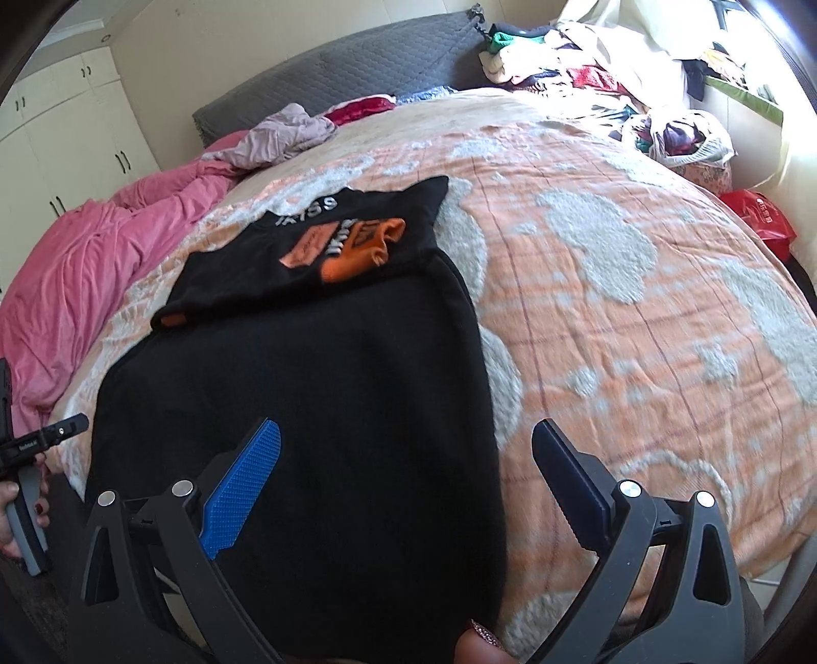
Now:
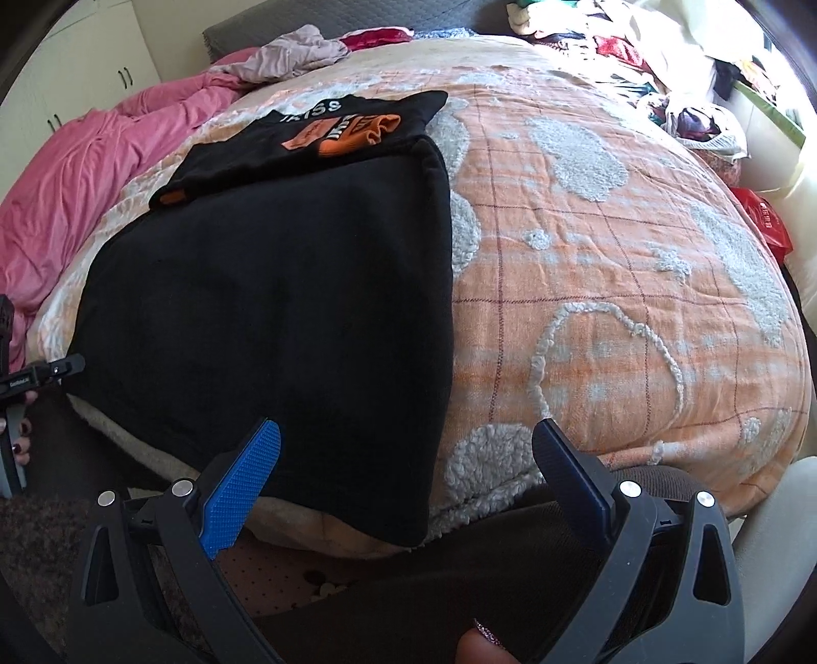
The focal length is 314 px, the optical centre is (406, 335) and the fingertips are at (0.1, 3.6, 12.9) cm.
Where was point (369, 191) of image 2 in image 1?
[387, 336]
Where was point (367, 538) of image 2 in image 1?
out of view
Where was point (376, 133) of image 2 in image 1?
[382, 248]
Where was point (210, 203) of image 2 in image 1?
[214, 337]
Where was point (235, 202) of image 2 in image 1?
[239, 344]
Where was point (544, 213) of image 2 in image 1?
[586, 340]
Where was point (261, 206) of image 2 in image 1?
[268, 353]
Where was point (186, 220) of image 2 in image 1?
[190, 360]
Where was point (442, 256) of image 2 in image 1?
[483, 426]
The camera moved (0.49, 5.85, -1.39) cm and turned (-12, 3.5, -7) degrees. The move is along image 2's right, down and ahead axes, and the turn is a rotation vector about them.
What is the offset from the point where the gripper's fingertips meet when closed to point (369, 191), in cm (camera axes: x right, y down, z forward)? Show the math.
In image 1: (387, 336)
Lens distortion: too large to triangulate
Depth by eye ≈ 19.6 cm
Right of the camera ≈ -2.5 cm
Down from the camera ≈ -9.7 cm
Offset = (right, down, depth) - fingertips = (-2.5, -9.7, 19.6) - (0.1, 3.6, 12.9) = (-2.6, -13.3, 6.7) cm
Would the fingertips close on that exact spot? no
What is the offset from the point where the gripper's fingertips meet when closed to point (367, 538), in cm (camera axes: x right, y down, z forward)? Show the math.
In image 1: out of view, so can't triangulate
Depth by eye ≈ 13.9 cm
Right of the camera ≈ -2.0 cm
Down from the camera ≈ 10.7 cm
Offset = (right, down, depth) - fingertips = (-2.0, 10.7, 13.9) - (0.1, 3.6, 12.9) = (-2.1, 7.1, 1.0) cm
Would the fingertips close on that exact spot? no
